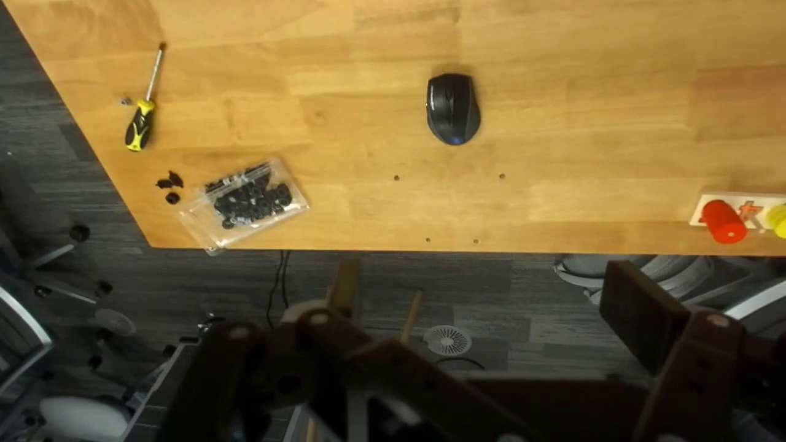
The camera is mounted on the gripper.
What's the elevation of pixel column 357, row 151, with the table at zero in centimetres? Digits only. 0.0
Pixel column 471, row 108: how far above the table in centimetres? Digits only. 2.0
